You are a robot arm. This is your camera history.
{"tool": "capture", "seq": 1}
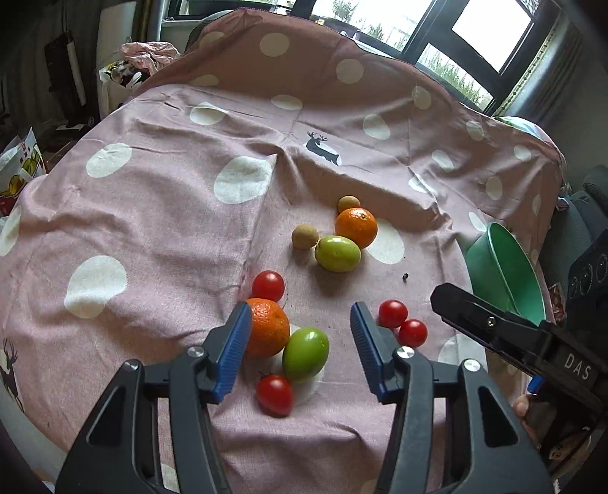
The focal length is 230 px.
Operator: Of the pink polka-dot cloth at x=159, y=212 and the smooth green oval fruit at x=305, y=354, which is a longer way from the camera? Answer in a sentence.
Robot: Of the pink polka-dot cloth at x=159, y=212 and the smooth green oval fruit at x=305, y=354, the more distant from the viewpoint is the pink polka-dot cloth.
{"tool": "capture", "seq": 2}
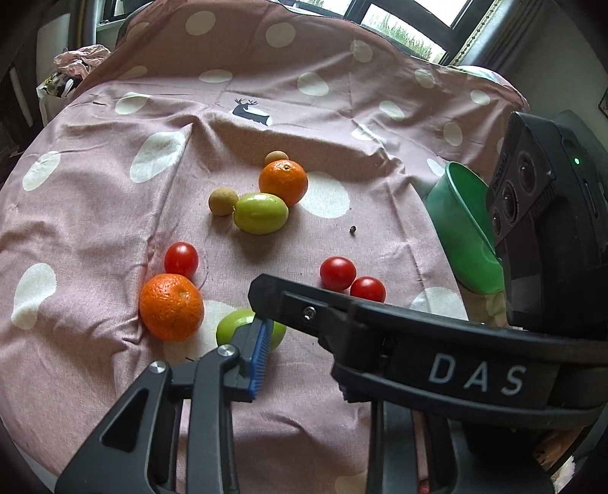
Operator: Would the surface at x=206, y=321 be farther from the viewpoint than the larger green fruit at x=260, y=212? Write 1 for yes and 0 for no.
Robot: 0
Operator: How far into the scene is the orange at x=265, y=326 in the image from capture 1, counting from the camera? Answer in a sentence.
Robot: Along the camera's viewing axis, the orange at x=265, y=326 in the image from capture 1 is 14.2 cm out.
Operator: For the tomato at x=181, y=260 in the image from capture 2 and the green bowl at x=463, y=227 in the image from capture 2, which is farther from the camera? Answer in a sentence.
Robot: Comparing the green bowl at x=463, y=227 in the image from capture 2 and the tomato at x=181, y=260 in the image from capture 2, the more distant object is the green bowl.
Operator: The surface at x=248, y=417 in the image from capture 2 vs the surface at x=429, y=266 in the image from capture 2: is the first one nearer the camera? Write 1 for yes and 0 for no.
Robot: 1
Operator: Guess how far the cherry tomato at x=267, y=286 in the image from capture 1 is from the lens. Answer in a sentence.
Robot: The cherry tomato at x=267, y=286 in the image from capture 1 appears at a camera distance of 17.5 cm.
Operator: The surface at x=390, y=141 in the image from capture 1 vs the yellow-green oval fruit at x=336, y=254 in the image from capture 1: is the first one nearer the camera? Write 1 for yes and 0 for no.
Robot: 0
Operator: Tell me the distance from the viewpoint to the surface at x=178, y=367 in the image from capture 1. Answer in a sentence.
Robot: From where the picture was taken, the surface at x=178, y=367 in the image from capture 1 is about 6.4 cm away.
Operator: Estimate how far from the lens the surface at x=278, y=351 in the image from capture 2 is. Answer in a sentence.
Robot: From where the picture was taken, the surface at x=278, y=351 in the image from capture 2 is about 15.2 cm away.
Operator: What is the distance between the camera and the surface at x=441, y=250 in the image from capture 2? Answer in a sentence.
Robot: The camera sees the surface at x=441, y=250 in the image from capture 2 at a depth of 21.9 cm.
